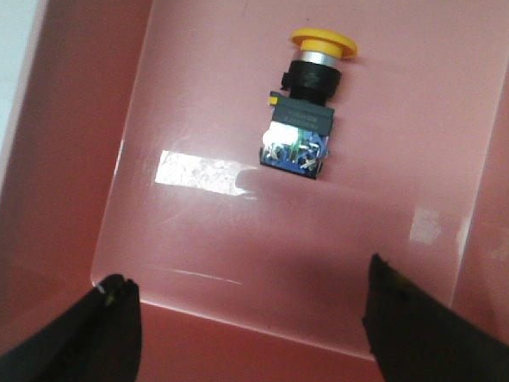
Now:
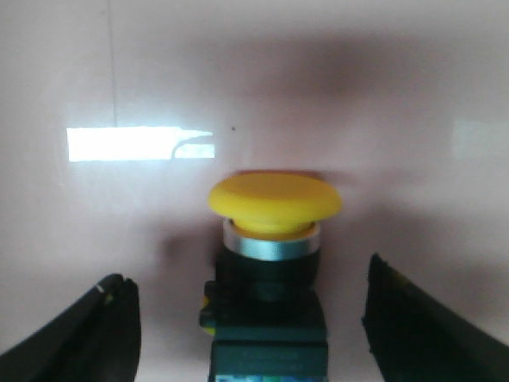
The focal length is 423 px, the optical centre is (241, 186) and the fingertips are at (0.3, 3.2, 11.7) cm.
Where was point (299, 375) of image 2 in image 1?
[314, 132]
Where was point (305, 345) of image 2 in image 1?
[322, 116]
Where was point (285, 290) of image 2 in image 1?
[319, 81]
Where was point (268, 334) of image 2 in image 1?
[304, 106]
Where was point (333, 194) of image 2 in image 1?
[354, 42]
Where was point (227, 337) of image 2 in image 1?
[283, 104]
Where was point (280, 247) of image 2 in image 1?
[323, 57]
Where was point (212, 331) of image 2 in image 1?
[275, 100]
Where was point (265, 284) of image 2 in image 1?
[310, 76]
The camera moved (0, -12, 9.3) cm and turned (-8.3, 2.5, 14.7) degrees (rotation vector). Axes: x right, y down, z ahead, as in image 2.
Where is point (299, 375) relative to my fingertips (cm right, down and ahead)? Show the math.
Same point in image 1: (314, 132)
Lens distortion: small
Without the rotation = (314, 132) rotated by (8.3, -2.5, -14.7) degrees = (273, 54)
Disparity in y = 54 - 375 = -321 px
Pixels from centre = 54 - 186 = -132 px
Depth = (focal length · move down - pixels from centre · move ahead) / disparity = (423 · (-12) - (-132) · 9.3) / (-321) = (-5076 - (-1227.6)) / (-321) = -3848.4 / (-321) = 12.0 cm
Right of the camera = (x - centre x) · depth / focal length = (299 - 241) · 12.0 / 423 = 1.6 cm
Down from the camera = (y - centre y) · depth / focal length = (375 - 186) · 12.0 / 423 = 5.4 cm
From the fingertips = (right, down, depth) - fingertips = (1.6, 5.4, 12.0) - (0.3, 3.2, 11.7) = (1.3, 2.2, 0.3) cm
Would the fingertips close on that exact spot? no
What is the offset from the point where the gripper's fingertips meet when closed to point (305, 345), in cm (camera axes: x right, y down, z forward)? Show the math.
Same point in image 1: (322, 116)
Lens distortion: small
Without the rotation = (322, 116) rotated by (8.3, -2.5, -14.7) degrees = (277, 36)
Disparity in y = 36 - 345 = -309 px
Pixels from centre = 36 - 186 = -150 px
Depth = (focal length · move down - pixels from centre · move ahead) / disparity = (423 · (-12) - (-150) · 9.3) / (-309) = (-5076 - (-1395)) / (-309) = -3681 / (-309) = 11.9 cm
Right of the camera = (x - centre x) · depth / focal length = (305 - 241) · 11.9 / 423 = 1.8 cm
Down from the camera = (y - centre y) · depth / focal length = (345 - 186) · 11.9 / 423 = 4.5 cm
From the fingertips = (right, down, depth) - fingertips = (1.8, 4.5, 11.9) - (0.3, 3.2, 11.7) = (1.5, 1.3, 0.2) cm
Would the fingertips close on that exact spot? maybe
